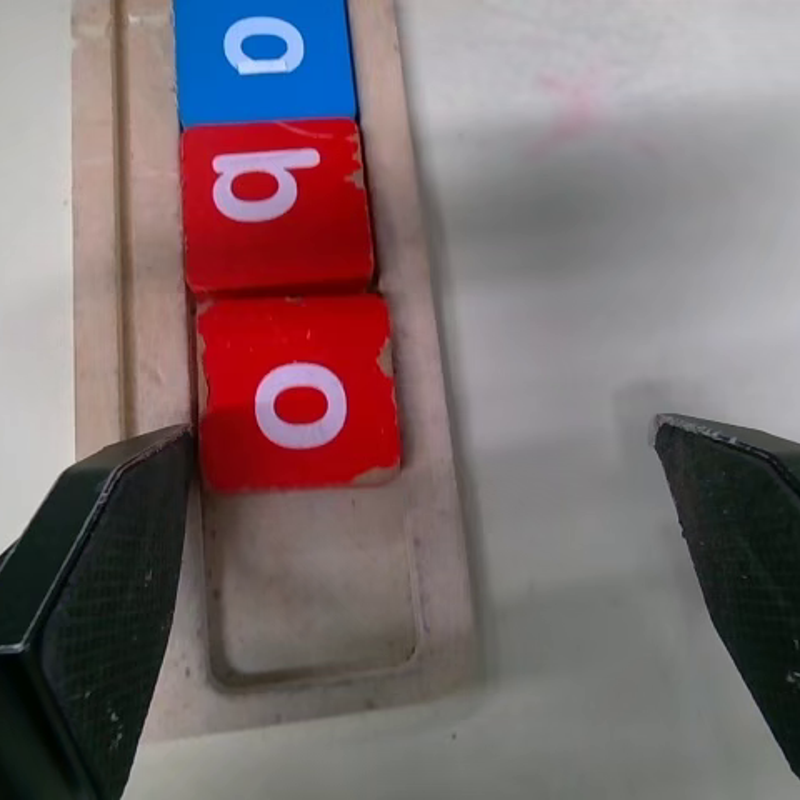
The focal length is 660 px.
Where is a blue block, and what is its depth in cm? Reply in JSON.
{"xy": [289, 45], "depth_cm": 12.0}
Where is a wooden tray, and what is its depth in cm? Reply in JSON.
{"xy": [322, 600], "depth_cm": 10.4}
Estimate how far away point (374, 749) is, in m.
0.102
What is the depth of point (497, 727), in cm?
10.4
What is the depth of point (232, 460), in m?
0.101
